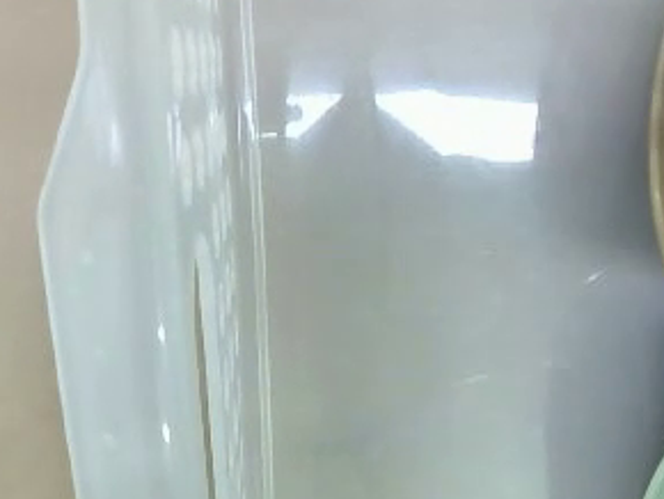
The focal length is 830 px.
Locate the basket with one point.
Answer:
(161, 310)

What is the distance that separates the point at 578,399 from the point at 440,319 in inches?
1.64

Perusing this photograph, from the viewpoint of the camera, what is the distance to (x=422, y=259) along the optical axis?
7.38 inches

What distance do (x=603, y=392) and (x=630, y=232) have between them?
0.130 ft

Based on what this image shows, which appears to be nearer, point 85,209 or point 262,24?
point 85,209

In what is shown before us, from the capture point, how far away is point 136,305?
84 mm

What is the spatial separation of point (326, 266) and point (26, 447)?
0.08m

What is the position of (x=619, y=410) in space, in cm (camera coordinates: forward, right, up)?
(19.8, 7.3, -3.9)

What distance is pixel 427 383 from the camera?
0.19 meters

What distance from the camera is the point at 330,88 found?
0.18 metres

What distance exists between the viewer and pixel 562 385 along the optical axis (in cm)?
19.6

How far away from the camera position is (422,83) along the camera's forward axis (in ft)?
0.59

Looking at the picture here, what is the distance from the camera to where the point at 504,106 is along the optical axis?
0.18m

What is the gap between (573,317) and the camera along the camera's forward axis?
0.19 m

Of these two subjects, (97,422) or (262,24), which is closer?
(97,422)

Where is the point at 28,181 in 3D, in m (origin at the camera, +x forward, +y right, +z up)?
(0.164, -0.062, 0.015)

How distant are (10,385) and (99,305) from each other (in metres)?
0.11

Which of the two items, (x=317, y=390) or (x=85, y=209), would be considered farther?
(x=317, y=390)
